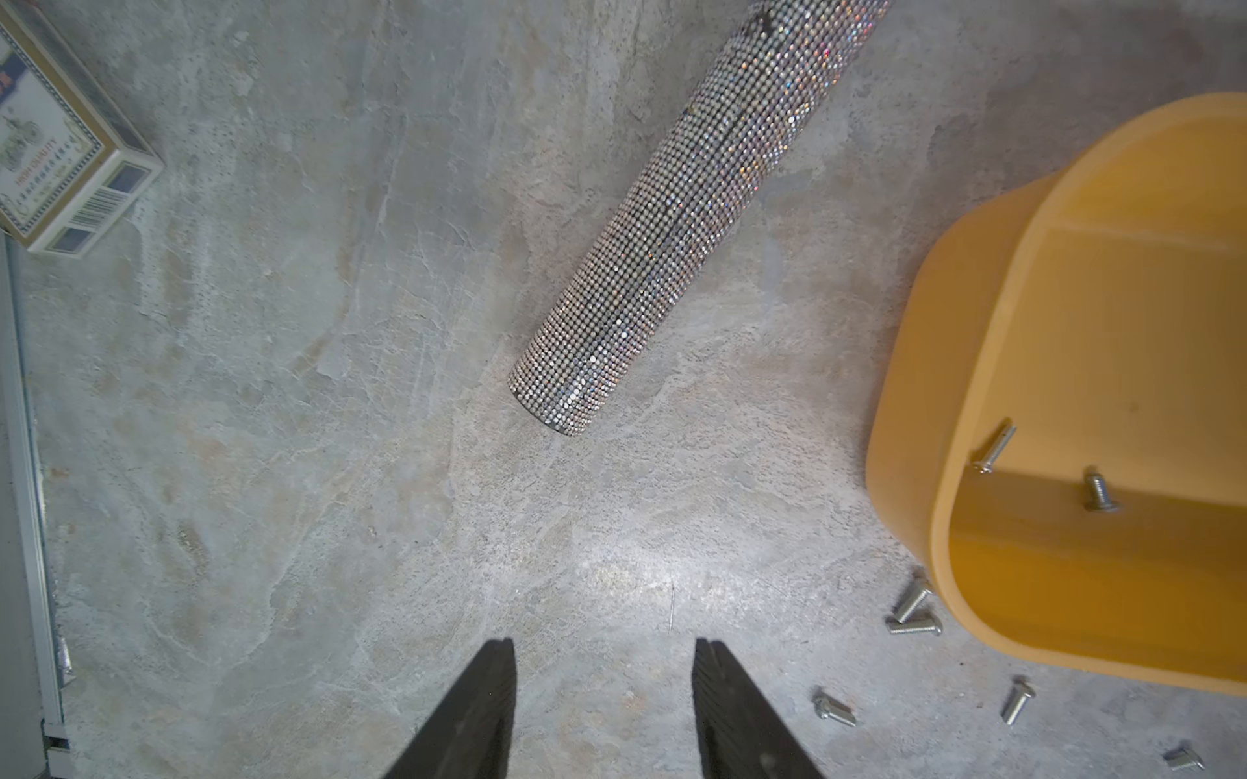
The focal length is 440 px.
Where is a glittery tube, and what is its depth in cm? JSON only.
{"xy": [781, 60], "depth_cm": 13.7}
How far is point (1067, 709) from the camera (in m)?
0.225
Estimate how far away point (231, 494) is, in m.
0.213
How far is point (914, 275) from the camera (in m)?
0.186
